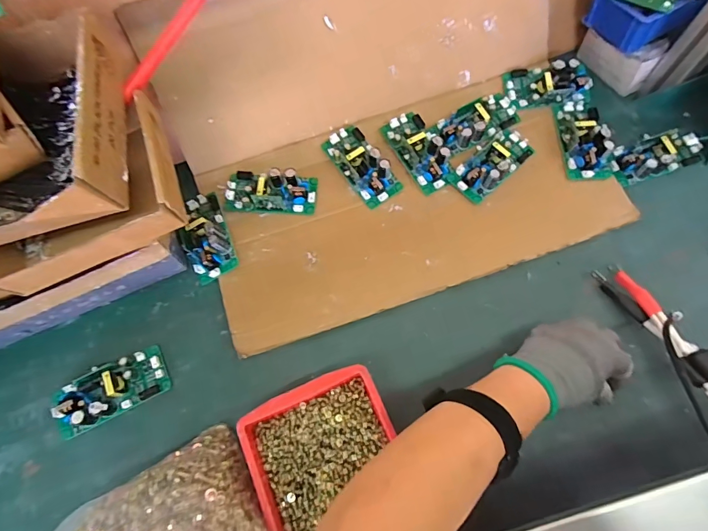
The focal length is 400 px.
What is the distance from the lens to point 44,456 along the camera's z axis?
421 mm

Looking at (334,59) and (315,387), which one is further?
(334,59)

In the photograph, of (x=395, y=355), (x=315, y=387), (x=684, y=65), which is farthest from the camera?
(x=684, y=65)

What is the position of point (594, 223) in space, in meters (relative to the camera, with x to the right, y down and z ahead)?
(0.298, -0.052, 0.496)

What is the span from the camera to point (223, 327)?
469mm

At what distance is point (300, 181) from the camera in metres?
0.53

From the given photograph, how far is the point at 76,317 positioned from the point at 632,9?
2.511ft

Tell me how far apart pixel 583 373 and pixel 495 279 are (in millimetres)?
154

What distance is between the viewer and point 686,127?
0.53 m

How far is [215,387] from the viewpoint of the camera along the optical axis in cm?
43.9

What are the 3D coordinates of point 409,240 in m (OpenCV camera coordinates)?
(0.070, -0.031, 0.498)

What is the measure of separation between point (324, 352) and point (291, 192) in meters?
0.20

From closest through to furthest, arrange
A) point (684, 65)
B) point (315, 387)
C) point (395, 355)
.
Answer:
point (315, 387), point (395, 355), point (684, 65)

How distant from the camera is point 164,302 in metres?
0.48

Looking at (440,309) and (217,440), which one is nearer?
(217,440)

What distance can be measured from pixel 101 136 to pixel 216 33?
0.755ft

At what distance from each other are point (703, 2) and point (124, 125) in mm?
652

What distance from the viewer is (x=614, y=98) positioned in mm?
569

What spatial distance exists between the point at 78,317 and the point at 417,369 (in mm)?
400

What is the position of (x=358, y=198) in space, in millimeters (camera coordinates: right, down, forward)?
(6, -87, 523)

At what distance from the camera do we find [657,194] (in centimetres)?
50.7

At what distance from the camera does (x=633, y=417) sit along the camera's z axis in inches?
16.23

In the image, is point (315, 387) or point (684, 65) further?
point (684, 65)
